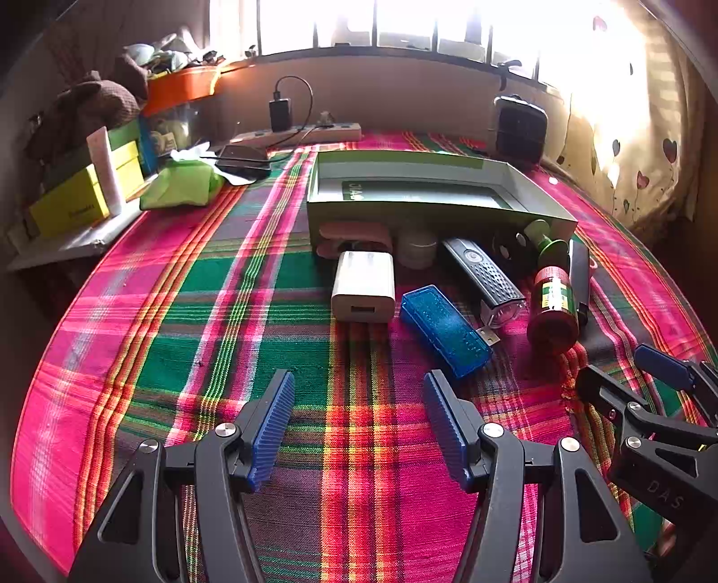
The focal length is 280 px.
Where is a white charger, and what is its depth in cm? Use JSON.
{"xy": [364, 287], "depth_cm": 14.2}
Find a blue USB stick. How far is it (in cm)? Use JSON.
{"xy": [442, 330], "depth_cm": 13.1}
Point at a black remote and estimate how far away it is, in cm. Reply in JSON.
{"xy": [480, 274], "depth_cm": 14.9}
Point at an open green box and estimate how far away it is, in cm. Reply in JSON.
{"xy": [431, 211], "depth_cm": 18.0}
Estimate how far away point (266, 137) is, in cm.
42.7
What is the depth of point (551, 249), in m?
0.169
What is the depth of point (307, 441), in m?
0.106
